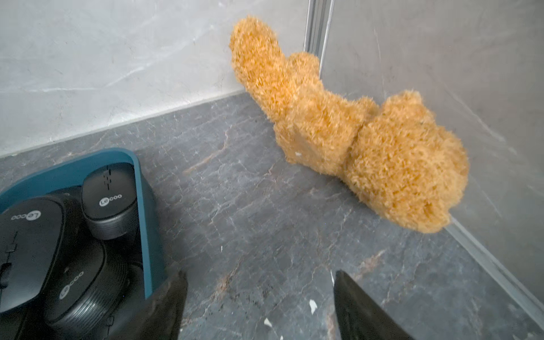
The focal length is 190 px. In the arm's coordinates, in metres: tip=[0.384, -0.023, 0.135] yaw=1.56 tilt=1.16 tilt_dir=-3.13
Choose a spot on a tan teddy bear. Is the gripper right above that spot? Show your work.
Tan teddy bear: at (353, 132)
Where the gripper would land: (269, 310)
Offset right in the picture: about 0.098 m
Offset up in the picture: about 0.143 m
Picture right, in the arm's axes = (cos(yaw), sin(yaw)) = (cos(1.56), sin(1.56)) = (0.011, 1.000)
Picture up, in the arm's axes = (-sin(yaw), cos(yaw)) = (-1.000, 0.011)
Move = offset right * picture right + offset up * picture up = 0.098 * (0.011, 1.000) + 0.143 * (-1.000, 0.011) = (-0.142, 0.100) m
Goal = tip + move = (0.384, -0.023) + (-0.142, 0.100) = (0.242, 0.077) m
Length of the move = sqrt((-0.142)^2 + 0.100^2) = 0.174 m
Lined up (within 0.02 m)? 0.174 >= 0.02, so no
